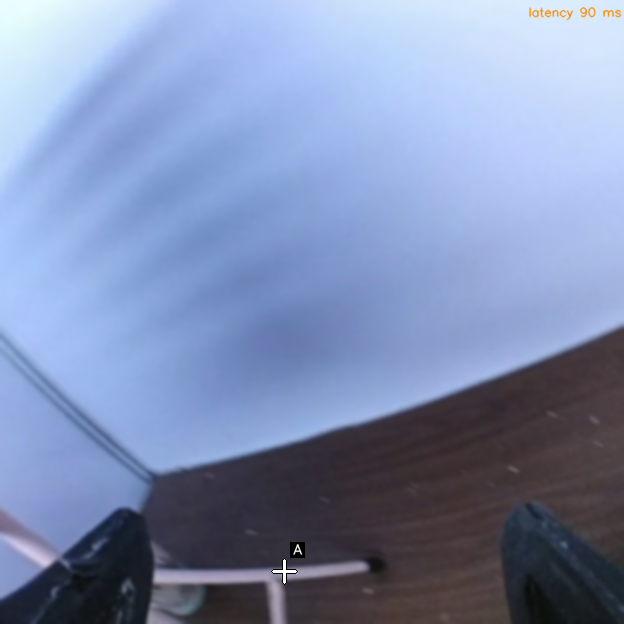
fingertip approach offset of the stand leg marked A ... 8.4 inches.
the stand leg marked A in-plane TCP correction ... Left by 1.4 inches; down by 13.9 inches.
